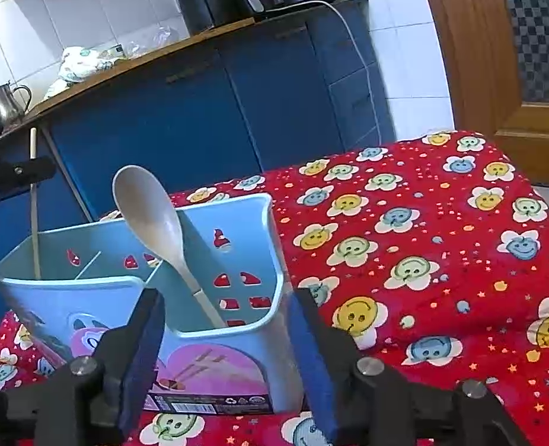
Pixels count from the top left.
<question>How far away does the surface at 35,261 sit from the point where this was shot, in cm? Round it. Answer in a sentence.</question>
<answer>In camera coordinates, the surface at 35,261 has a depth of 23 centimeters.</answer>
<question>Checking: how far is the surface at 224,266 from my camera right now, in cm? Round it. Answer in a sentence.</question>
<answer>Seen from the camera, the surface at 224,266 lies at a depth of 21 centimeters.</answer>
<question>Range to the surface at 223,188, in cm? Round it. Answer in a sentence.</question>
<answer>The camera is separated from the surface at 223,188 by 48 centimeters.</answer>
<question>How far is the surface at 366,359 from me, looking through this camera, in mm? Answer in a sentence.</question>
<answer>Along the camera's viewing axis, the surface at 366,359 is 83 millimeters out.</answer>
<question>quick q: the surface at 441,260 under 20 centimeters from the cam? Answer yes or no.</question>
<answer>no</answer>
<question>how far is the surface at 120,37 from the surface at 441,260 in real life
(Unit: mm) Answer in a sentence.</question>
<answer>The distance separating the surface at 441,260 and the surface at 120,37 is roughly 1288 millimeters.</answer>
